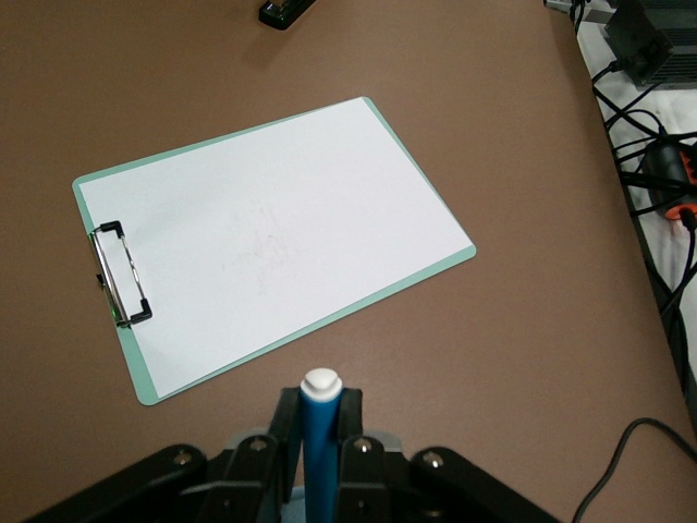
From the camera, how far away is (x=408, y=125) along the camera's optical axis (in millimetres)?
463

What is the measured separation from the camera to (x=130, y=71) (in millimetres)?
449

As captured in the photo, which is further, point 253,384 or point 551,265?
point 551,265

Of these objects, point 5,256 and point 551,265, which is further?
point 551,265

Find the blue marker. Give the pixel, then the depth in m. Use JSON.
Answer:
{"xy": [320, 442], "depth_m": 0.149}

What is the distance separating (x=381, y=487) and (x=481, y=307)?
0.298 metres

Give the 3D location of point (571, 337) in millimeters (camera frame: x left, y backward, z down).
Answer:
(-195, -371, 65)

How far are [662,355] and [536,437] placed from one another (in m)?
0.152

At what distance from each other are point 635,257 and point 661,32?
32.0cm

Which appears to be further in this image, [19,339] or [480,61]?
[480,61]

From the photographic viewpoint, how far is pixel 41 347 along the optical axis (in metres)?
0.312

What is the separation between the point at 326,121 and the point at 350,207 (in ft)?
0.368

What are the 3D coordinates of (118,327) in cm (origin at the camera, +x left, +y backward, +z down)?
(18.0, -32.4, 5.0)

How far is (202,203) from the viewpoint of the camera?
38.2cm

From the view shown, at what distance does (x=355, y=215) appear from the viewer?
398 mm

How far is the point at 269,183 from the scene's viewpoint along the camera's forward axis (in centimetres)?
40.2

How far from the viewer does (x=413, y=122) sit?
0.466 metres

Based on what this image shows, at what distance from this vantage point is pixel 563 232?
1.388 ft
